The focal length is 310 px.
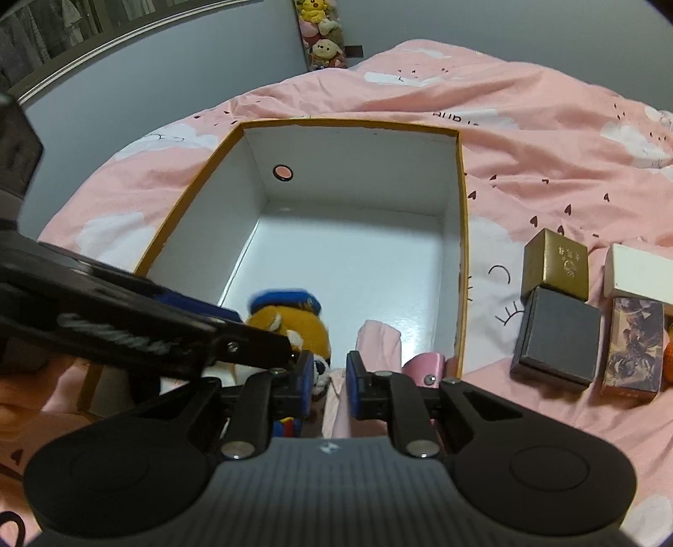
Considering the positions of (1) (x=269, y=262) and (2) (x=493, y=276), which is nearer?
(2) (x=493, y=276)

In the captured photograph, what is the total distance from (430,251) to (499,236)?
0.257 feet

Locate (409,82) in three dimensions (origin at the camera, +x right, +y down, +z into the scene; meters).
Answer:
(0.164, -0.434, 0.557)

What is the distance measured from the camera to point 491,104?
0.438 meters

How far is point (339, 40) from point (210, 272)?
2.035 meters

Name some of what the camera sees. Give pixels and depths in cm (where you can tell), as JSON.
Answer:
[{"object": "pink cup", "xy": [426, 363], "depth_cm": 17.5}, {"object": "patterned box", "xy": [631, 349]}, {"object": "dark grey box", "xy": [558, 341], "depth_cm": 20.4}, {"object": "pink duvet", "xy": [547, 127], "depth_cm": 38.8}, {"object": "white box", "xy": [638, 274]}, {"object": "gold box", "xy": [554, 264], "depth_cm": 23.2}]

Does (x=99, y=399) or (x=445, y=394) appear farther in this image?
(x=99, y=399)

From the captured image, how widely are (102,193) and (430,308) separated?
0.398 m

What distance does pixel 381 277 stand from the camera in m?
0.299

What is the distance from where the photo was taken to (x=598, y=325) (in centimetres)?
19.9

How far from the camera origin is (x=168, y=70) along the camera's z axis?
102.6 centimetres

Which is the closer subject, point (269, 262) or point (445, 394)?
point (445, 394)

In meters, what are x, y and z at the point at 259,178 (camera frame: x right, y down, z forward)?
(-0.084, -0.124, 0.344)

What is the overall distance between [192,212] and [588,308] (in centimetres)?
35.9

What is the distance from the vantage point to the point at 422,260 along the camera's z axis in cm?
30.2

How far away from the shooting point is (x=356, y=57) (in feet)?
5.623

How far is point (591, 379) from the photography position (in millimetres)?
180

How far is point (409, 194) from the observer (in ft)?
1.026
